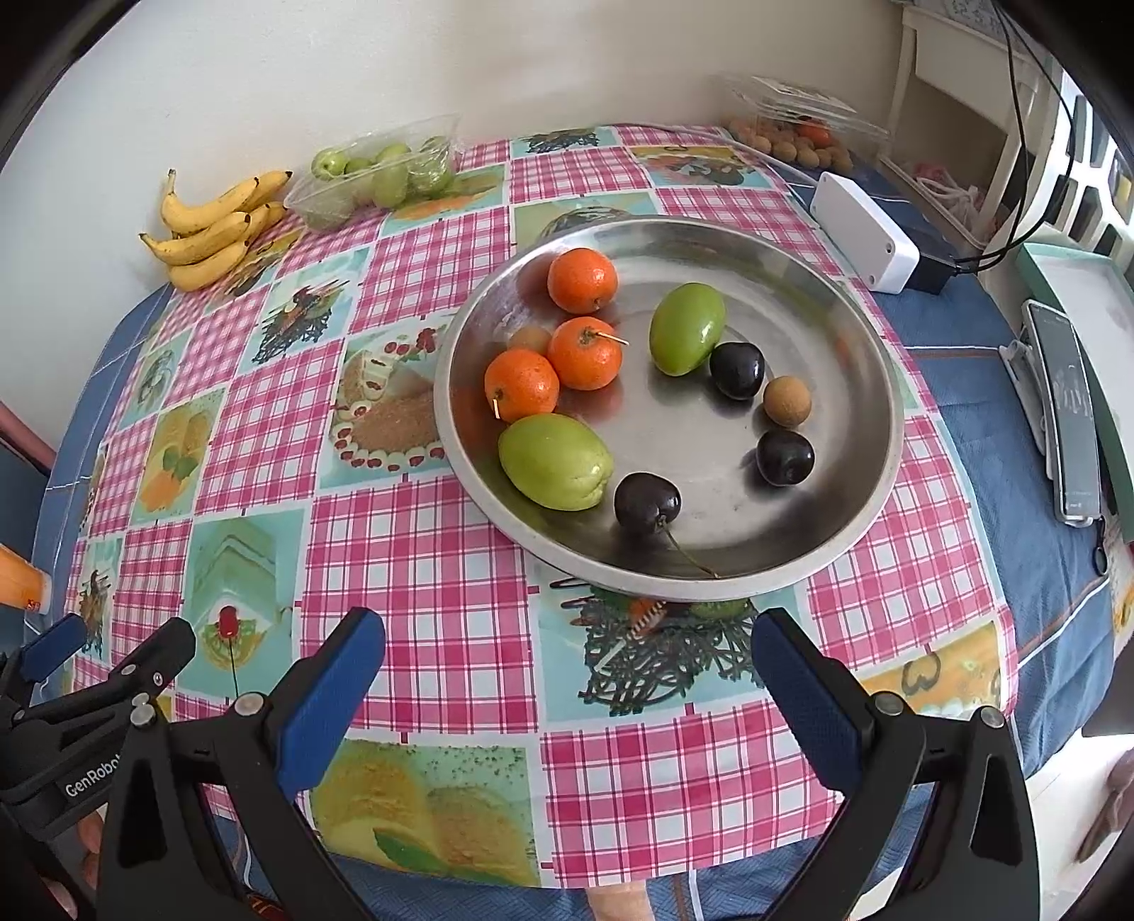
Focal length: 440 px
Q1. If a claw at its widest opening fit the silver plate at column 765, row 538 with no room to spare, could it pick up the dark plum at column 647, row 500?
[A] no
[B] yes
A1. B

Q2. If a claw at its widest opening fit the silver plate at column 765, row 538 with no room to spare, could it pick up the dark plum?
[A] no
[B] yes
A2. B

